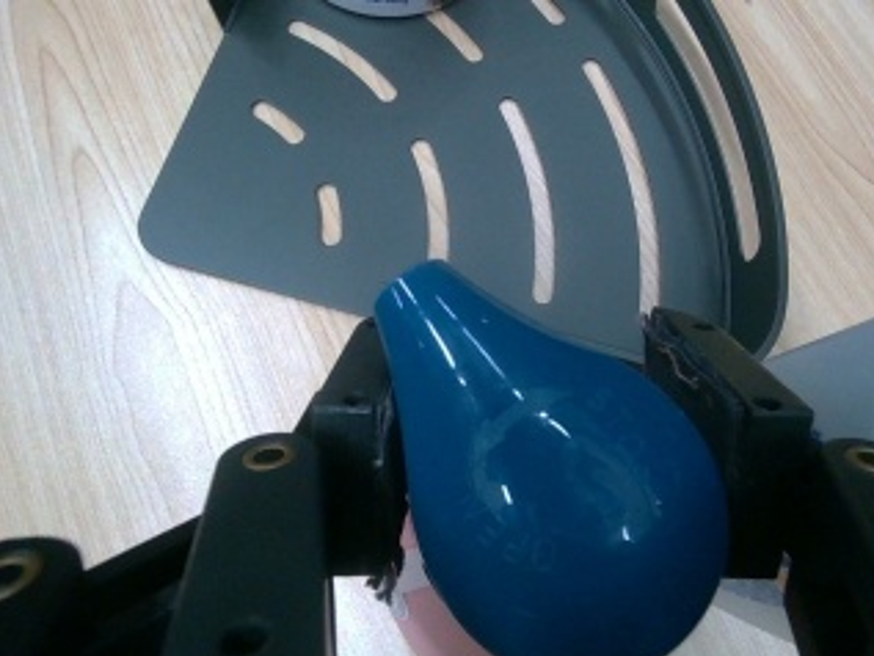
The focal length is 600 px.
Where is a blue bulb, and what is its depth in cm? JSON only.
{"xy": [569, 497], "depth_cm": 7.0}
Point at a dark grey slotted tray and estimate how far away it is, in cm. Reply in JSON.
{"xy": [232, 208], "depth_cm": 22.7}
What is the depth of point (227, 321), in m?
0.218
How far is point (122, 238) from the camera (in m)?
0.223
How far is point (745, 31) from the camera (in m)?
0.259
